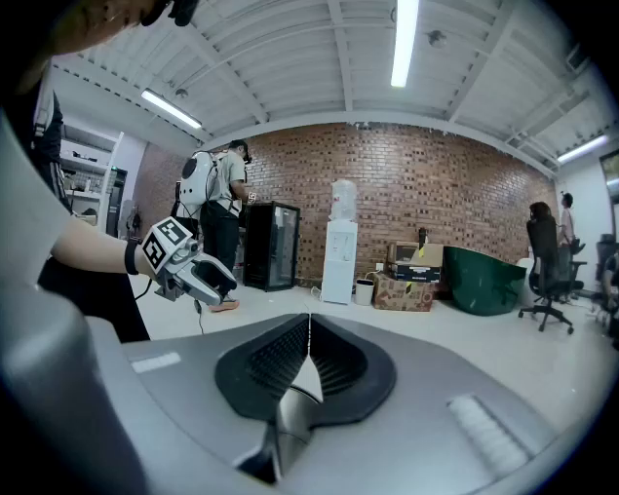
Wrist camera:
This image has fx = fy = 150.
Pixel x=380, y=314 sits 48.9 in from the camera.
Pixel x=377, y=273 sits 65.9 in from the camera.
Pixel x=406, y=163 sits 63.4 in from the camera.
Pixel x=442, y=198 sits 59.3 in from the camera.
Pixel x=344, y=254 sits 56.9 in from the camera.
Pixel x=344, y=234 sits 56.6 in from the camera.
